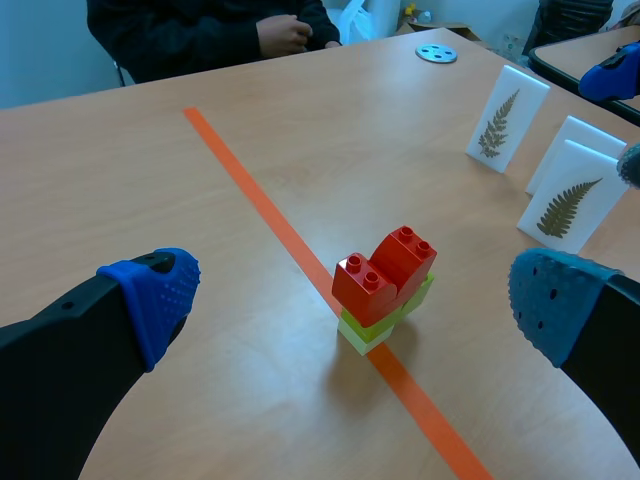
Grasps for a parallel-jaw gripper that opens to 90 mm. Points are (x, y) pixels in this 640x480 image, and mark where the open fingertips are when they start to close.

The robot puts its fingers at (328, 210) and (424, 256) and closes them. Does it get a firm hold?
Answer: No

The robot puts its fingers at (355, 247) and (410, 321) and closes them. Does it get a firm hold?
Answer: Yes

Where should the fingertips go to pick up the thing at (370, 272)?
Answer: [[352, 249], [436, 306]]

